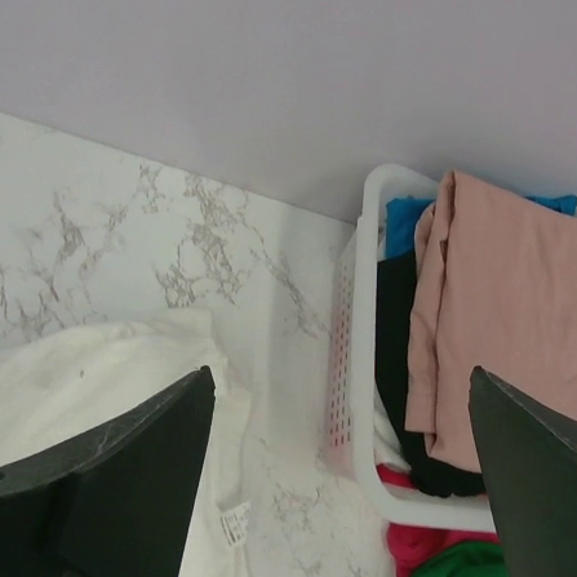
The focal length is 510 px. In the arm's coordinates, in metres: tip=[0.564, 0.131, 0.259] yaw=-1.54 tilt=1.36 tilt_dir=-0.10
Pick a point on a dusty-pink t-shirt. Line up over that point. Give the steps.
Dusty-pink t-shirt: at (516, 310)
Spot straight below the gripper: (151, 477)
Error right in the image ≈ 0.237 m
Error up in the image ≈ 0.132 m
Image right, in the arm's axes = (cos(yaw), sin(yaw)) = (cos(-1.54), sin(-1.54)) = (0.031, -1.000)
Image up, in the arm's axes = (-sin(yaw), cos(yaw)) = (1.000, 0.031)
Move = error right · image right + error up · image up = 0.237 · (0.031, -1.000) + 0.132 · (1.000, 0.031) = (0.139, -0.233) m
Goal = tip + move = (0.564, 0.131) + (0.139, -0.233) = (0.703, -0.102) m
Distance to move = √(0.139² + (-0.233)²) = 0.271 m
Lined up before the move (within 0.02 m)? 0.271 ≥ 0.02, so no
